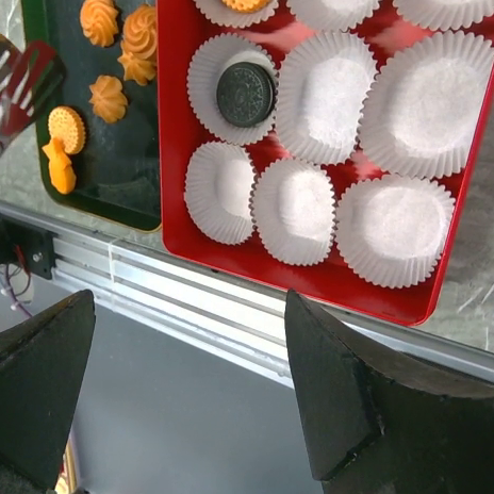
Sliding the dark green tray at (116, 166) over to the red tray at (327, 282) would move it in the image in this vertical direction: down.
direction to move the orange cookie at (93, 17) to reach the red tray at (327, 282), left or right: right
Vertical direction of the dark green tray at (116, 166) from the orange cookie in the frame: down
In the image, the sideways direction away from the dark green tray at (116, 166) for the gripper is right.
